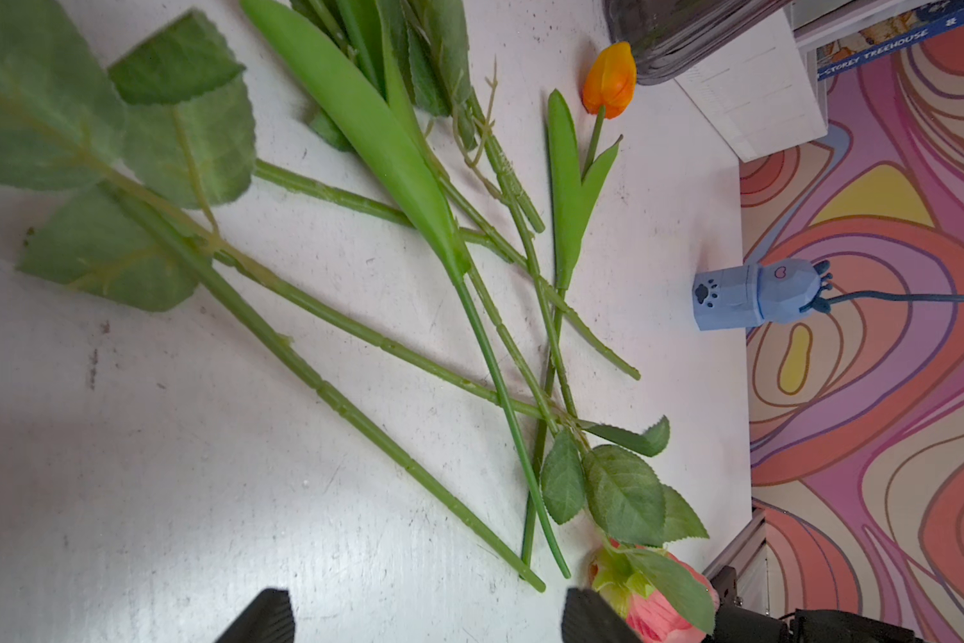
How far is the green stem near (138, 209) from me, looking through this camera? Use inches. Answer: 4.3 in
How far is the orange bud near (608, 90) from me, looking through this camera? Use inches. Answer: 11.6 in
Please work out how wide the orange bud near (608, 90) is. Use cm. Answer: 3.2 cm
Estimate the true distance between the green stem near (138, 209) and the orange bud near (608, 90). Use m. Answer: 0.305 m
